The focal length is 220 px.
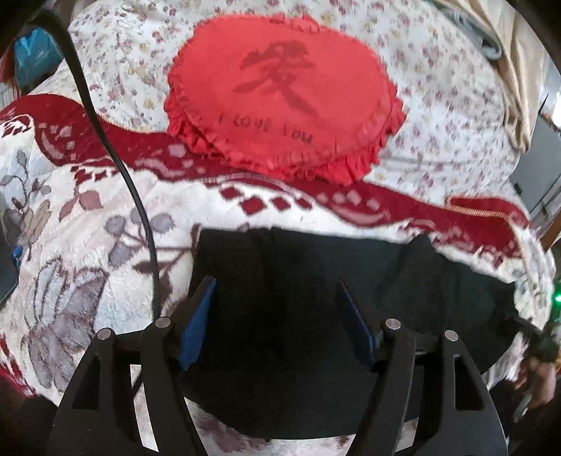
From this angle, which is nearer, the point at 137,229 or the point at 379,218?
the point at 137,229

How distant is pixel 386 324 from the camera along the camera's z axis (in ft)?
0.24

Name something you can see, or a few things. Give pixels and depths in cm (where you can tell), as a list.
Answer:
- white blanket (87,245)
- black cable (115,154)
- red frilled cushion (280,94): 25.4 cm
- black pants (315,280)
- floral sheet (438,115): 39.3 cm

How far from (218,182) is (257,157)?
72mm

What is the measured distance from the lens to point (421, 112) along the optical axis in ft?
1.26

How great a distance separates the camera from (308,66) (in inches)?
9.71

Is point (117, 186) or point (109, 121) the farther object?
point (109, 121)

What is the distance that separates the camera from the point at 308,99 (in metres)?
0.26

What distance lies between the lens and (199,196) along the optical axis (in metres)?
0.23

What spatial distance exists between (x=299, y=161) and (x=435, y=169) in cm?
39.4

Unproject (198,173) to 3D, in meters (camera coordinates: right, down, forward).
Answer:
(-0.100, -0.072, 0.254)

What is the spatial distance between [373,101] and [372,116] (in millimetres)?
27

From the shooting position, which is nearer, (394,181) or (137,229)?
(137,229)

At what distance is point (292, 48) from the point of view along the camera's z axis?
23.8 cm

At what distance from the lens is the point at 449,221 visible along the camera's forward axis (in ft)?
1.15

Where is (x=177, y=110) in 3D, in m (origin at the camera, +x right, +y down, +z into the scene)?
(-0.162, -0.194, 0.286)

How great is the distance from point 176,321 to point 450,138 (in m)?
0.66

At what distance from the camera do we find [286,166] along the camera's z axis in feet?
0.98
